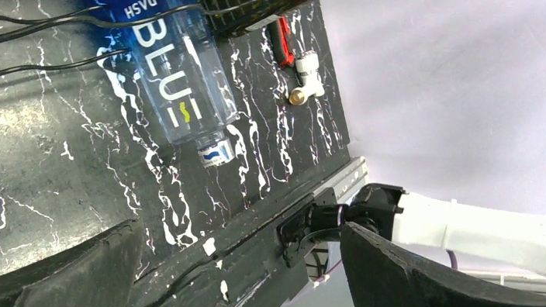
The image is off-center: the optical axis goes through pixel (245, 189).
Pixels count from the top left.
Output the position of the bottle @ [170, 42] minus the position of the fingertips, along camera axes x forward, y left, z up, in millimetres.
(131, 61, 141)

